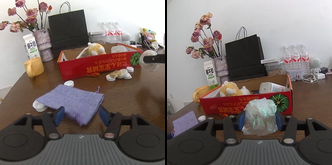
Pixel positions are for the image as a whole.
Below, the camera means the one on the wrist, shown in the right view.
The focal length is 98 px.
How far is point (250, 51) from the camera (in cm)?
59.3
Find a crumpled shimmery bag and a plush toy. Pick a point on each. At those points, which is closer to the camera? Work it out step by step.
Crumpled shimmery bag: at (260, 118), depth ≈ 12.2 cm
Plush toy: at (230, 90), depth ≈ 27.9 cm
Compare the depths: 12.2 < 27.9
Closer to the camera: crumpled shimmery bag
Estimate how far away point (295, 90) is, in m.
0.416
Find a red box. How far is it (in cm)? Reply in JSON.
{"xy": [234, 106], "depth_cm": 28.6}
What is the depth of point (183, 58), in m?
0.854
